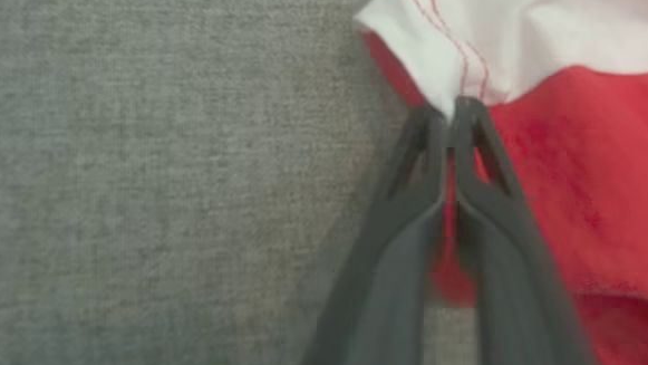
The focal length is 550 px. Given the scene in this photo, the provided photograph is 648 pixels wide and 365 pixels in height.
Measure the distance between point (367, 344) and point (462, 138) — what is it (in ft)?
0.123

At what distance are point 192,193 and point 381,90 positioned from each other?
0.043m

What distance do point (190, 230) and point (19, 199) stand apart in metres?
0.028

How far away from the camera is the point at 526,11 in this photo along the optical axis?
10.7cm

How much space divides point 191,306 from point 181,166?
0.082 ft

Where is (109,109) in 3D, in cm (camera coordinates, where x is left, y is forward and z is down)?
(3.9, 10.9, -1.4)

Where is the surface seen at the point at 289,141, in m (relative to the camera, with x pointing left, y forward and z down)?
(0.007, 0.113, -0.008)

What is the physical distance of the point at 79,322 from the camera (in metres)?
0.103

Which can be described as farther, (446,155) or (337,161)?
(337,161)

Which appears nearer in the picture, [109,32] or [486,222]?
[486,222]

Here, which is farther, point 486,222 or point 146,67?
point 146,67

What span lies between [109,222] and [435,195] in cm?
6.0

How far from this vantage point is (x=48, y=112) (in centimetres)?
10.7

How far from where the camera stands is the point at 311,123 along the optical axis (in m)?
0.114

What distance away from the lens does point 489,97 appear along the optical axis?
0.106 metres

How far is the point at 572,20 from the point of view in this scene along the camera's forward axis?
0.108 m

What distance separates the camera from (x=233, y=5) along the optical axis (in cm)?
11.6

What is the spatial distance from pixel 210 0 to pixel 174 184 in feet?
0.127

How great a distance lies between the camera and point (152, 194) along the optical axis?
108mm

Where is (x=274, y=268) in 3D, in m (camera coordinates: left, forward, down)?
(0.009, 0.109, 0.016)

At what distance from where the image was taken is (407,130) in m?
0.092
